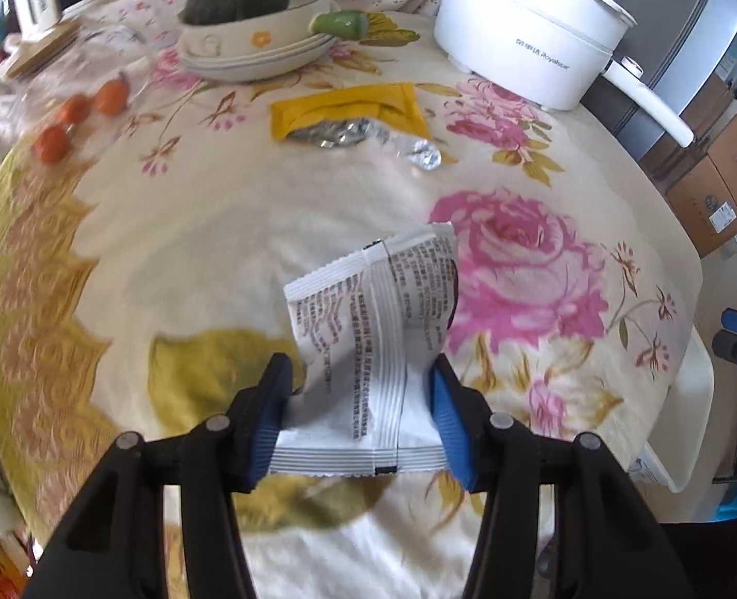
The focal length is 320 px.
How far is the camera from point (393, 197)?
0.674 ft

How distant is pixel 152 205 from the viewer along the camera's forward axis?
0.582 feet

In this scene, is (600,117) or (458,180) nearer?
(458,180)

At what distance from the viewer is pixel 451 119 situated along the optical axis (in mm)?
246

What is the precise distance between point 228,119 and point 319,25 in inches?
4.49

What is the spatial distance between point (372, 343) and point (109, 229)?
203 mm

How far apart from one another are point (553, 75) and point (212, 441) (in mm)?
392

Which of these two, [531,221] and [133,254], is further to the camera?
[531,221]

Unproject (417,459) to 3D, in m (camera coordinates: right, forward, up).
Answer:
(0.019, 0.112, -0.063)

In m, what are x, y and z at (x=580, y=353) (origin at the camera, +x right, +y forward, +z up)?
(0.147, 0.182, -0.039)

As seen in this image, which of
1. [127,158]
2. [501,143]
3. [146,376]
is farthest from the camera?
[501,143]

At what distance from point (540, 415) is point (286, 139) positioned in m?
0.259

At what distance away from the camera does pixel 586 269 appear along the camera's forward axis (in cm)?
20.9

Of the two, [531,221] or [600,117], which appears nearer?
[531,221]

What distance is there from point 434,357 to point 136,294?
0.566ft

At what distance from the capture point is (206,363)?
6.01 inches

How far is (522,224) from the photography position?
0.698 ft

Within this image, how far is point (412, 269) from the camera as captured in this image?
107 millimetres

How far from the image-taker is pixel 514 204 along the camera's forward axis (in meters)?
0.219

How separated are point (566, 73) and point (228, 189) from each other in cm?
34.9

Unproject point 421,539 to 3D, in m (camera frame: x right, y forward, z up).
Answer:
(0.030, 0.136, -0.132)

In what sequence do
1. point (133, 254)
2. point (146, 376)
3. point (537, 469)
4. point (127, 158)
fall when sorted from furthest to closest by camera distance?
1. point (127, 158)
2. point (133, 254)
3. point (146, 376)
4. point (537, 469)

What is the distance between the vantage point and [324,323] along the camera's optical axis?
0.109m
